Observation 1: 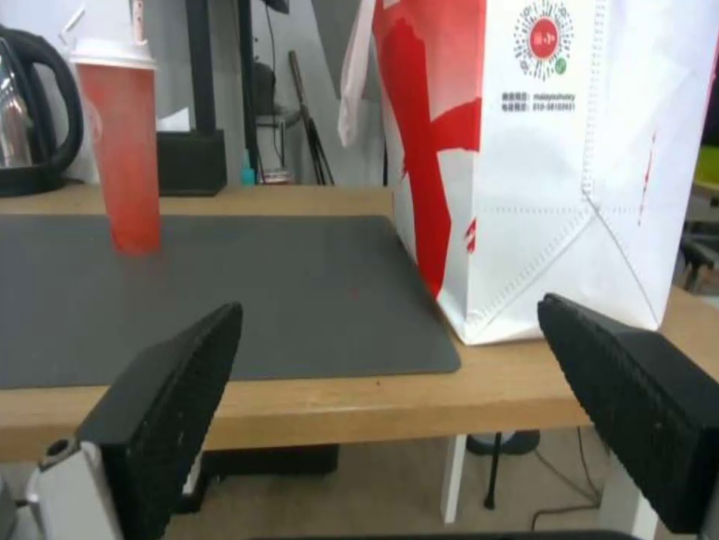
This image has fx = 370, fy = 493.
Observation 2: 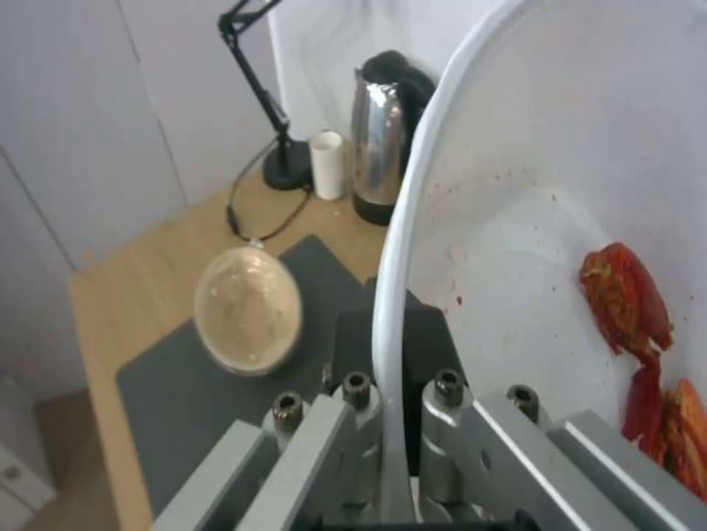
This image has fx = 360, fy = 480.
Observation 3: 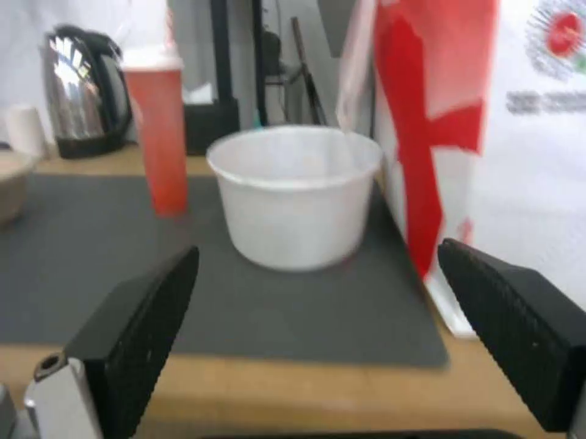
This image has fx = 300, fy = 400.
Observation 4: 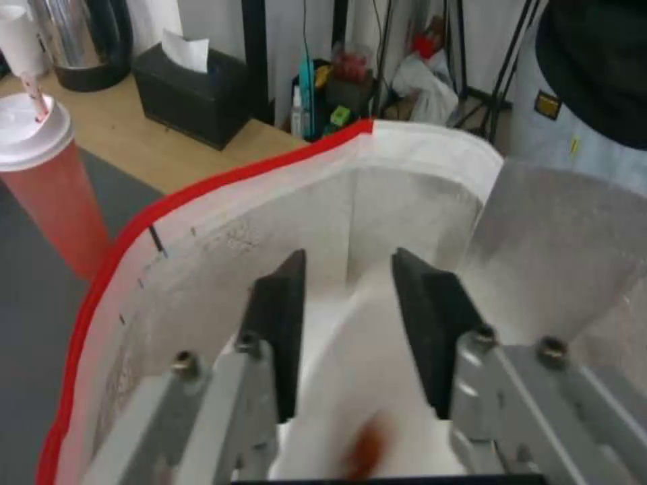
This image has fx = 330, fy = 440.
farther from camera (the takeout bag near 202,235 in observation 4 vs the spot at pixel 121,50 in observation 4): The spot at pixel 121,50 in observation 4.
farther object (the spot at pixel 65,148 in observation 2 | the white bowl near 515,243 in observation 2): The spot at pixel 65,148 in observation 2.
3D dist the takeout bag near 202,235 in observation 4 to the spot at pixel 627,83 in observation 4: 63.8 cm.
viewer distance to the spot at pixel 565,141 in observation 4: 62.2 cm.
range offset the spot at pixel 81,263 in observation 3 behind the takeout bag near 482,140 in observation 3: 13.5 cm.
